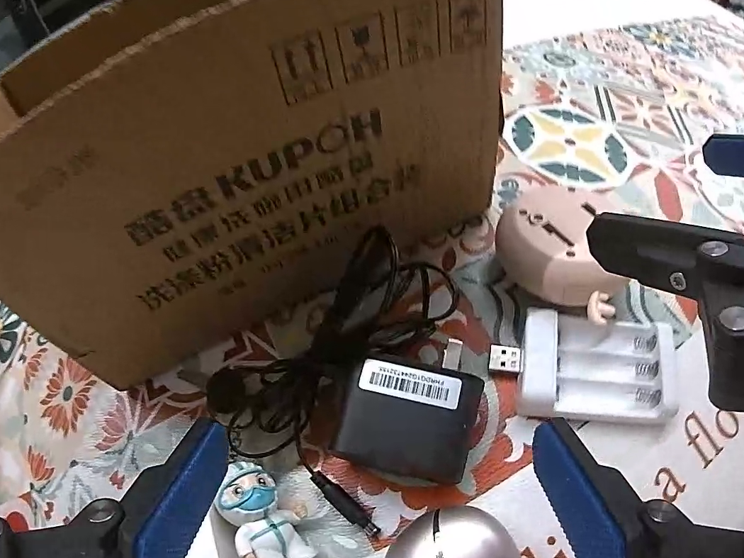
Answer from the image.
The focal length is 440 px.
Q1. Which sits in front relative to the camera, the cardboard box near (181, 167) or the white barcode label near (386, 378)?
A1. the cardboard box

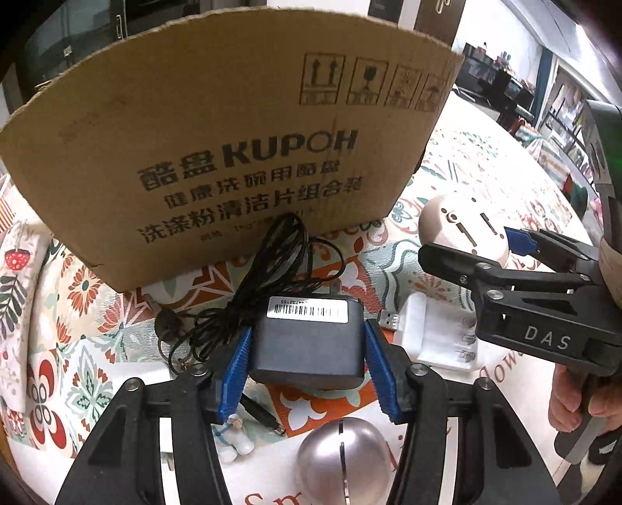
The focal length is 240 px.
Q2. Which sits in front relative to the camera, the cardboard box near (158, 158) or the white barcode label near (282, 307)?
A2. the cardboard box

